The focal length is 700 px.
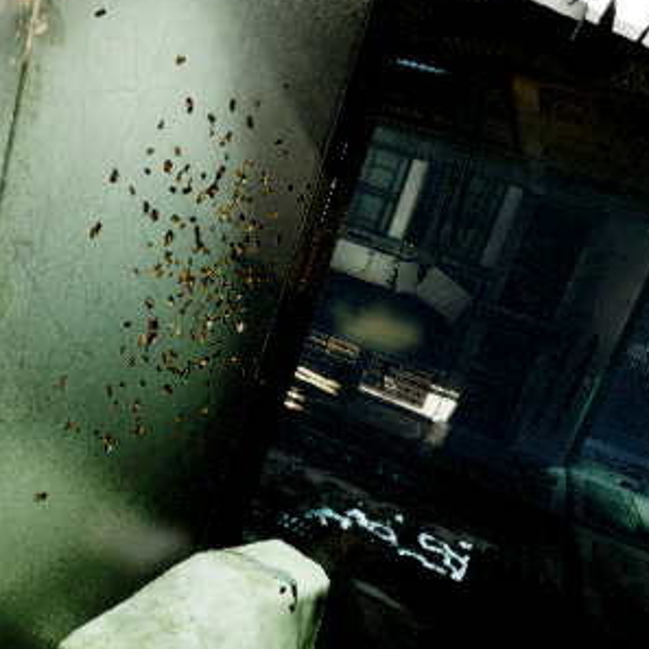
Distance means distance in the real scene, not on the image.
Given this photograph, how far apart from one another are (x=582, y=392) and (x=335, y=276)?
504 centimetres

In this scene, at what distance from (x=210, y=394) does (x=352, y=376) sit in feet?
37.7

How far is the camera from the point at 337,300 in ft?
45.8

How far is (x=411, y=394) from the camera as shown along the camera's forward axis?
13639 millimetres

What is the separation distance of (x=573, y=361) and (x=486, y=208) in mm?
3140

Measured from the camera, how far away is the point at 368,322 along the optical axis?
541 inches

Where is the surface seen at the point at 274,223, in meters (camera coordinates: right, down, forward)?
(-0.18, -0.33, 2.50)

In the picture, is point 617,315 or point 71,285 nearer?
point 71,285

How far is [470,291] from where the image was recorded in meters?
13.2

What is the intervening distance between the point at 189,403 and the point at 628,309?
1163cm

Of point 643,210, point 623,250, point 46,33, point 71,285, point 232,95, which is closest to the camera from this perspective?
point 46,33

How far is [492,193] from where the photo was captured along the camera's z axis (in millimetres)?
13124

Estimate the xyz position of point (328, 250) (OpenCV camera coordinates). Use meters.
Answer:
(0.01, -0.31, 3.16)

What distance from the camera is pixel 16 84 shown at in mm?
1214

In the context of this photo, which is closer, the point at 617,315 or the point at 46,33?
the point at 46,33

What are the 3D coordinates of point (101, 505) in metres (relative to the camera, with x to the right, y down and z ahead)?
(-0.67, 0.54, 1.99)

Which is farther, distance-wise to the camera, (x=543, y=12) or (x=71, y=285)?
(x=543, y=12)

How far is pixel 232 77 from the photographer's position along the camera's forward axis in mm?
1930

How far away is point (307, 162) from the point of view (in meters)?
2.60

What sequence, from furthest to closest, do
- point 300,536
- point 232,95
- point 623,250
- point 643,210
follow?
point 623,250 > point 643,210 > point 300,536 > point 232,95

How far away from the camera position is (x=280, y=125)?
90.3 inches

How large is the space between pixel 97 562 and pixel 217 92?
141cm

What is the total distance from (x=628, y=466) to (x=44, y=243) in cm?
1605
